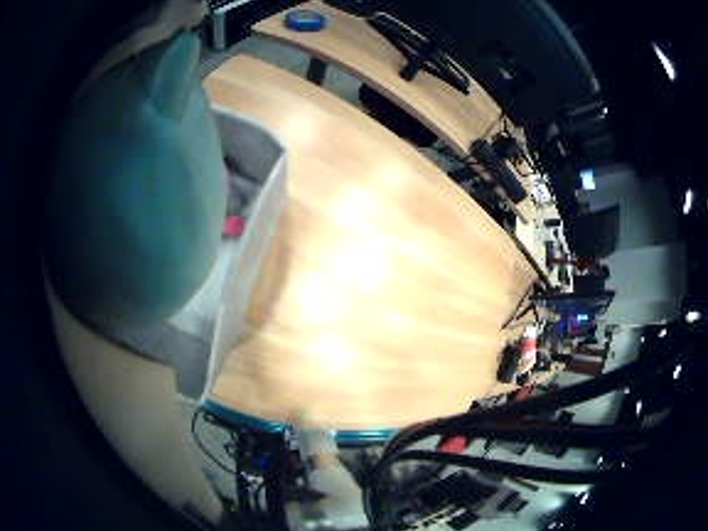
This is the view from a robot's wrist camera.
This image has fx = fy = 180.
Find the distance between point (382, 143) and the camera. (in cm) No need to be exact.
39 cm.

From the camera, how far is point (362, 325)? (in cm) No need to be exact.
39 cm.

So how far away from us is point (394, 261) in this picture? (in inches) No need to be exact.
16 in.

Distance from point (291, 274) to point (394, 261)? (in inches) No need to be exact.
9 in.

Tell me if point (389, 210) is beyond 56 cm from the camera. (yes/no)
No.

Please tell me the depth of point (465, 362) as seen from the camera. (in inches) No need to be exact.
21 in.

